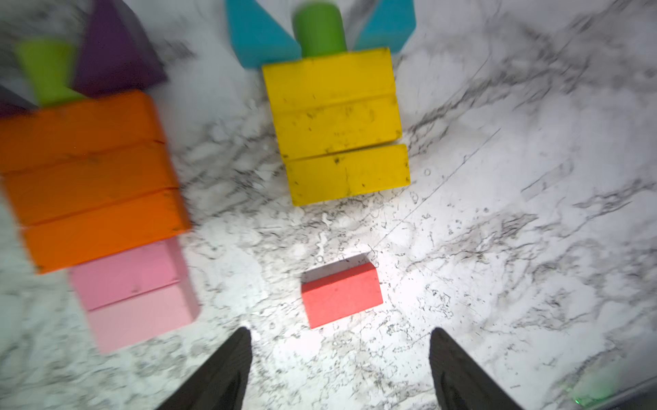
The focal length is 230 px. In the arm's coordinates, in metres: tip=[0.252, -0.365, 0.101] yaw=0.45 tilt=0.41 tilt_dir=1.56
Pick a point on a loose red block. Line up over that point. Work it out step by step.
Loose red block: at (341, 294)
Where the gripper would land: (314, 265)
Offset right in the image ≈ 0.019 m
Offset up in the image ≈ -0.018 m
Image right, in the arm's axes = (cos(yaw), sin(yaw)) = (cos(0.45), sin(0.45)) = (0.900, 0.435)
Image up, in the arm's axes = (-sin(yaw), cos(yaw)) = (-0.435, 0.900)
Move = offset right × image right + offset up × image up = 0.019 × (0.900, 0.435) + (-0.018) × (-0.435, 0.900) = (0.025, -0.008) m
Goal = tip + move = (0.252, -0.365) + (0.025, -0.008) = (0.277, -0.373) m
Distance to move = √(0.025² + (-0.008)²) = 0.026 m
Lined up already (within 0.02 m)? 0.026 ≥ 0.02, so no
